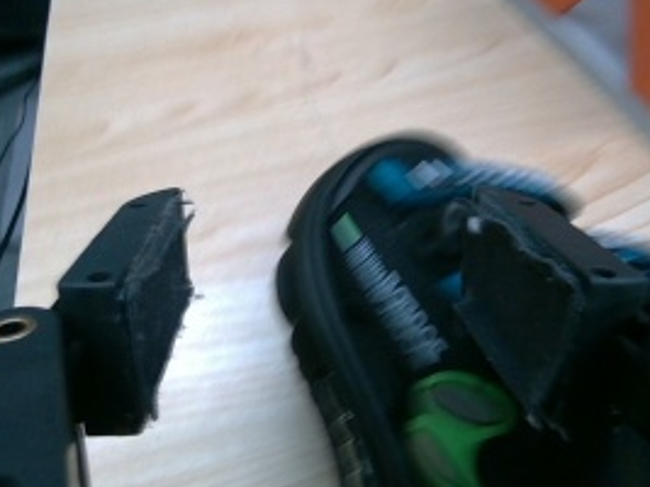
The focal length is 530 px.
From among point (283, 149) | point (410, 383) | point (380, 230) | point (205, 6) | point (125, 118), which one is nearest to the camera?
point (410, 383)

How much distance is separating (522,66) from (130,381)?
11.48 inches

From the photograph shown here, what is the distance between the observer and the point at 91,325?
0.243 ft

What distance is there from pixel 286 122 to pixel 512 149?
4.53 inches

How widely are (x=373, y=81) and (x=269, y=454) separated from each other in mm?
209

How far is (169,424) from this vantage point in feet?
0.60

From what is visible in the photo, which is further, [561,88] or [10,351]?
[561,88]

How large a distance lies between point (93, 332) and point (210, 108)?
0.24m

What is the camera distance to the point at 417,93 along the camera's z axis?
292 mm

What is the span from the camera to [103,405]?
79 mm

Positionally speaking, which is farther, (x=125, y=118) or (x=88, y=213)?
(x=125, y=118)

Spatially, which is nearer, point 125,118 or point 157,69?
point 125,118

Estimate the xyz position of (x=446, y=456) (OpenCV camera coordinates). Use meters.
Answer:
(0.024, 0.042, 0.106)

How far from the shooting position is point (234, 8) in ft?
1.17

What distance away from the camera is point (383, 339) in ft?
0.46

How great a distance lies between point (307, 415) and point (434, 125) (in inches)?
6.43

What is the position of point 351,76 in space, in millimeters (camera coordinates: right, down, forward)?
(15, -96, 305)

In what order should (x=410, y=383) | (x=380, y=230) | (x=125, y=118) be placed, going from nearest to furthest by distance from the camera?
(x=410, y=383)
(x=380, y=230)
(x=125, y=118)

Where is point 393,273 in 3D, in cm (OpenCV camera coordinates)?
(1.9, 0.9, 15.1)

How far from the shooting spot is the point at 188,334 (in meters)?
0.20

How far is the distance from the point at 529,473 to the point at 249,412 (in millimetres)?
108

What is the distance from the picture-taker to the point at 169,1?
1.207 ft

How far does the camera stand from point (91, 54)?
0.33 m
